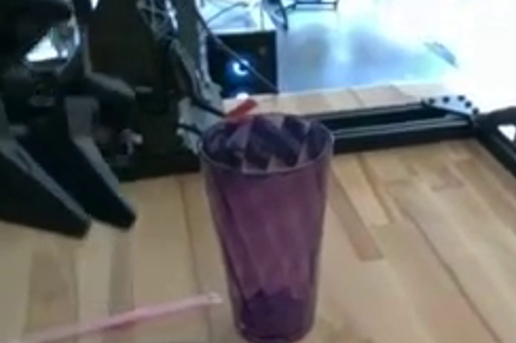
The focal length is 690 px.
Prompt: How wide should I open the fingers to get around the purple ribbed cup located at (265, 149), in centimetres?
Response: I'd estimate 7.2 centimetres.

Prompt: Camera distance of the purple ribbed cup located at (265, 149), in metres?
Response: About 0.490 metres from the camera.

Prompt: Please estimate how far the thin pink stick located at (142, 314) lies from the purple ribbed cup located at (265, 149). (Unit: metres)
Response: I get 0.173 metres.

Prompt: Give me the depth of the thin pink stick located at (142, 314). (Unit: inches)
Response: Around 21.8 inches.

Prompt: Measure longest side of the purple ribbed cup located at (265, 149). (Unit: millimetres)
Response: around 167 millimetres

